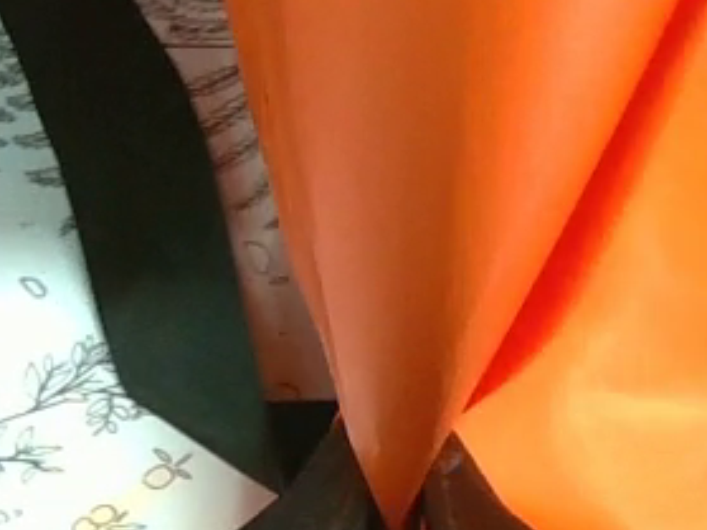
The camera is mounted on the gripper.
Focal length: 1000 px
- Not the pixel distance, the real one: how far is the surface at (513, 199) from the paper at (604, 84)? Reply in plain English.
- Around 2.7 cm.
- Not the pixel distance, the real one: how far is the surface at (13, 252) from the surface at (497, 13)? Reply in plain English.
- Around 8.5 cm.
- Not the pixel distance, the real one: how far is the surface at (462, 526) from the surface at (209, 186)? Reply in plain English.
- Around 8.8 cm.
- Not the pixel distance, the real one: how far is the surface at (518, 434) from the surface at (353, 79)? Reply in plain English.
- Around 7.2 cm.
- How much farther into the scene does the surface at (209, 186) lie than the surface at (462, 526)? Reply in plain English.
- Close to 6.9 cm.
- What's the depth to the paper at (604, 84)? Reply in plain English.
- Close to 15.3 cm.
